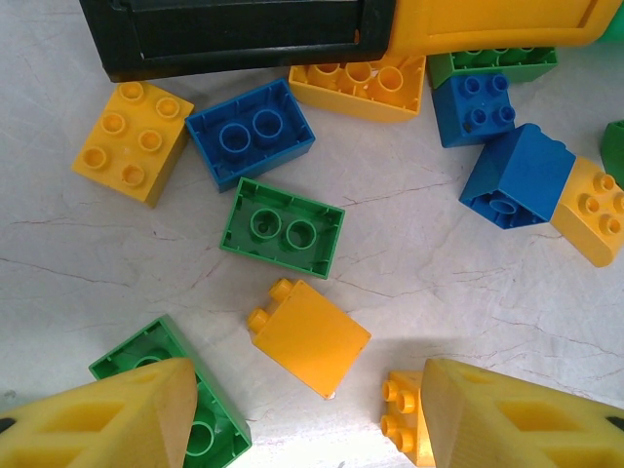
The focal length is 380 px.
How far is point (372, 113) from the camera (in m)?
0.188
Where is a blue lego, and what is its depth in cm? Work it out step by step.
Position in the image: (258, 131)
Edge pixels: (203, 155), (300, 109)
Span in pixels = √((300 - 203)² + (155 - 109)²) = 107 px
Actual span ≈ 4.8 cm
Depth = focal length · actual span / span in pixels = 380 · 4.8 / 107 = 17.0 cm
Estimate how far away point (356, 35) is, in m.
0.166
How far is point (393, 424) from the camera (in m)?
0.175
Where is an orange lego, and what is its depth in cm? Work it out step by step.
Position in the image: (131, 151)
Edge pixels: (112, 187), (160, 89)
Span in pixels = √((160 - 112)² + (187 - 89)²) = 109 px
Actual span ≈ 4.7 cm
Depth = focal length · actual span / span in pixels = 380 · 4.7 / 109 = 16.4 cm
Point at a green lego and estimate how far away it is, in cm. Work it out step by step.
Position in the image: (276, 226)
Edge pixels: (231, 212), (335, 243)
Span in pixels = √((335 - 231)² + (243 - 212)²) = 109 px
Actual span ≈ 4.9 cm
Depth = focal length · actual span / span in pixels = 380 · 4.9 / 109 = 17.1 cm
